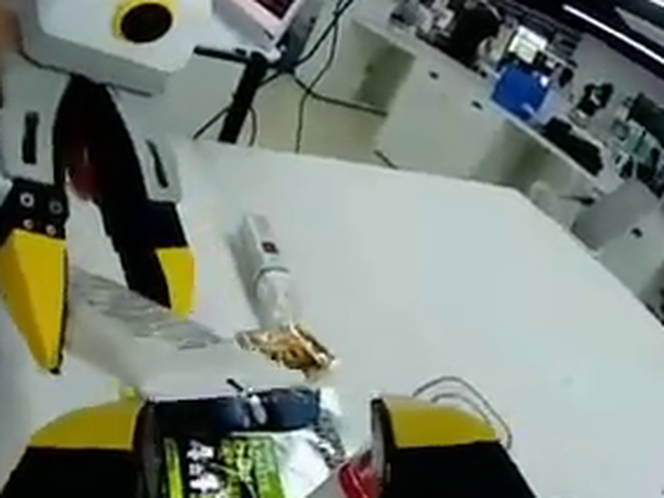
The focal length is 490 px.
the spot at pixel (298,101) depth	351.3 cm
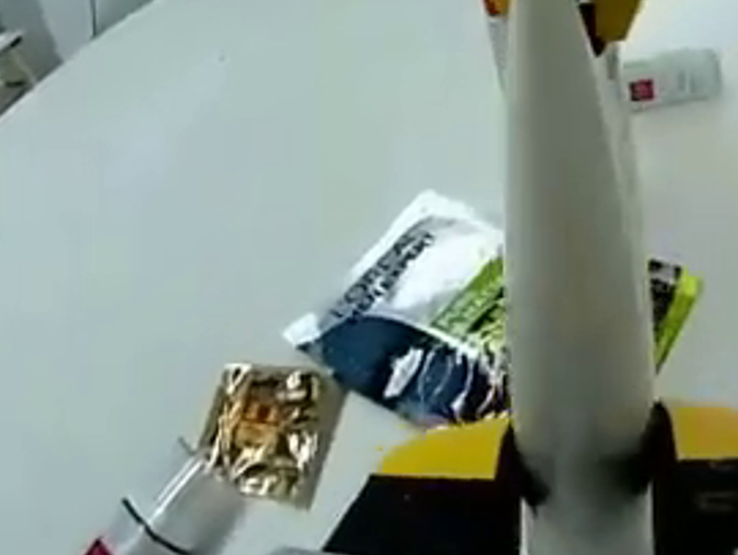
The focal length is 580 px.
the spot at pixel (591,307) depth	7.3 cm
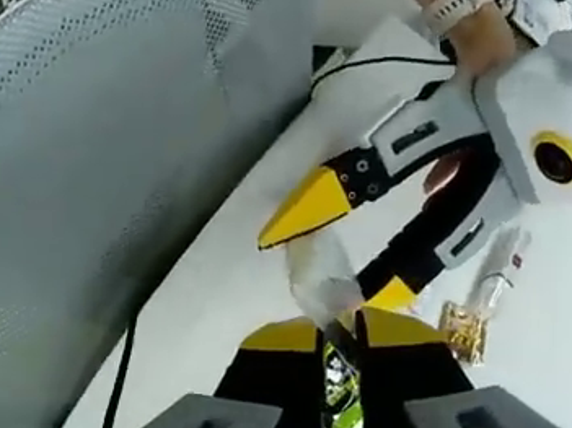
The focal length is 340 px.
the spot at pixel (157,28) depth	18.6 cm
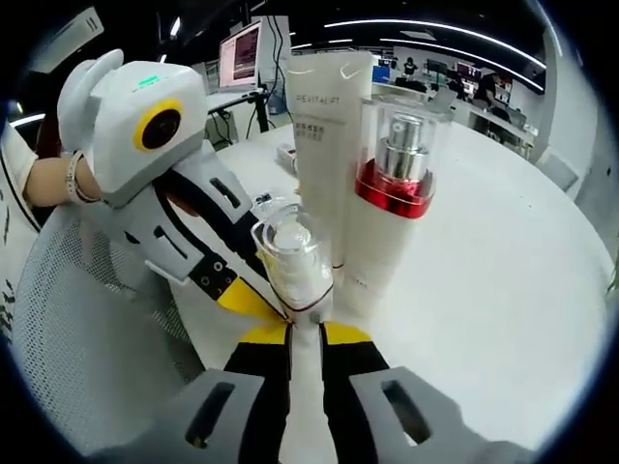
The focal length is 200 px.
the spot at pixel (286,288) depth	9.0 cm
